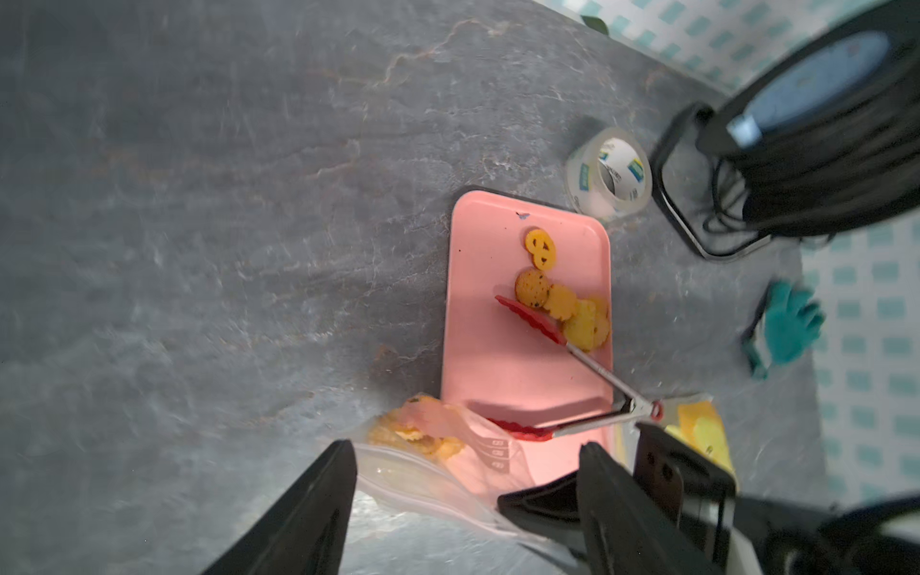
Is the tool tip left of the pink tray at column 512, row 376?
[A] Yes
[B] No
A
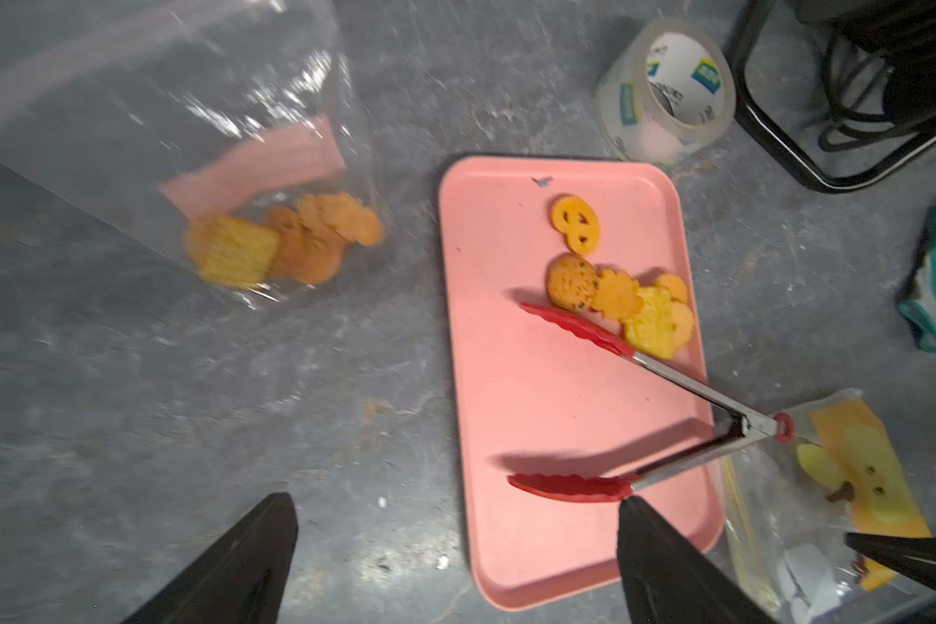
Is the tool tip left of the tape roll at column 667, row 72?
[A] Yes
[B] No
A
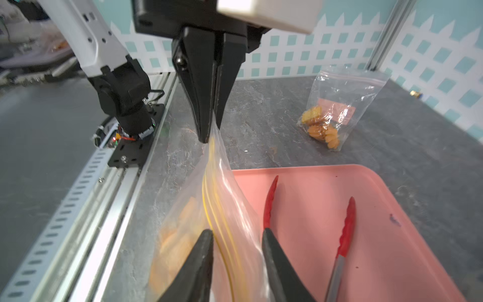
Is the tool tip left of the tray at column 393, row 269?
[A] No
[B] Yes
B
